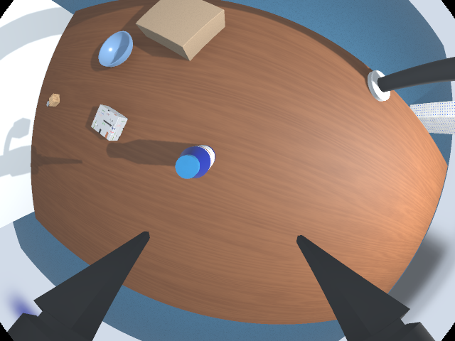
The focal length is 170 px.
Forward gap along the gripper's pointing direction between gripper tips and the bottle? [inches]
around 4.5 in

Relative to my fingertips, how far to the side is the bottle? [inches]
1.6 in left

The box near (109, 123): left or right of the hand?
left

